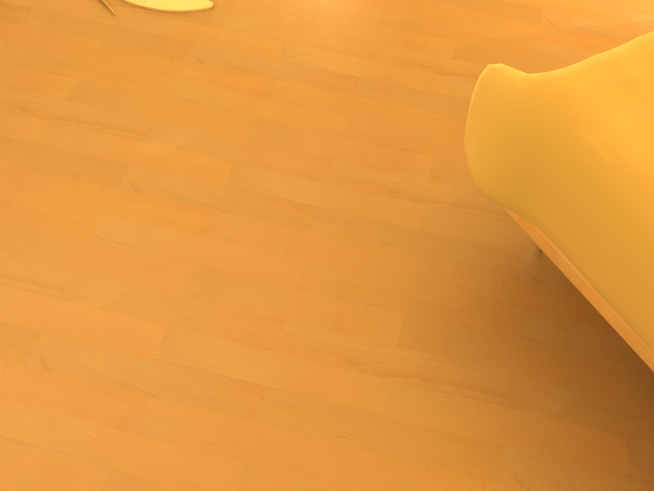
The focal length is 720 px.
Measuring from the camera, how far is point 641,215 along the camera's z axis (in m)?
0.94

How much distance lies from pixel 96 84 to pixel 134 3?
0.28 m

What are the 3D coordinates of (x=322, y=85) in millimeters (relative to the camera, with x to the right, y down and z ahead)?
(-10, -363, 1619)

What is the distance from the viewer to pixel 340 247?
1375 millimetres

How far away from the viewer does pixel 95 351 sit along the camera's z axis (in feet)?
4.01

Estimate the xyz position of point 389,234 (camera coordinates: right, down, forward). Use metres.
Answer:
(0.12, -0.02, 1.40)

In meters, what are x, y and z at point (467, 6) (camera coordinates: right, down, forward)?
(0.36, -0.61, 1.82)

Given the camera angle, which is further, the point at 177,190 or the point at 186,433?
the point at 177,190

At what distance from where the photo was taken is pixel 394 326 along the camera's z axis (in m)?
1.29

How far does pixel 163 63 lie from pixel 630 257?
3.65 ft

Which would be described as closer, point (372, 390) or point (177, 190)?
point (372, 390)

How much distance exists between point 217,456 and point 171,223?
18.2 inches

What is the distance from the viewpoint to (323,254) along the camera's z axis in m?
1.36

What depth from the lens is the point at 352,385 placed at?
1.22 meters

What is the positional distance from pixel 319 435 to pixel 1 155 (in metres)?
0.85

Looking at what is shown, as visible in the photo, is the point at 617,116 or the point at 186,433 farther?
the point at 186,433

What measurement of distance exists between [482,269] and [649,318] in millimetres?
429

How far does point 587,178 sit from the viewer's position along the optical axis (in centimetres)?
99

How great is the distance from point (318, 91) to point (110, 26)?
526 mm

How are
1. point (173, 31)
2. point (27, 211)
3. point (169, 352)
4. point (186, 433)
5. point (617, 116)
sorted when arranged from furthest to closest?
1. point (173, 31)
2. point (27, 211)
3. point (169, 352)
4. point (186, 433)
5. point (617, 116)

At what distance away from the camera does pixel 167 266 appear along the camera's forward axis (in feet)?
4.35

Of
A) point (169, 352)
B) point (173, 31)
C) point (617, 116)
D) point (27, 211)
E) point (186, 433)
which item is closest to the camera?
point (617, 116)

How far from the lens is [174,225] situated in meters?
1.38
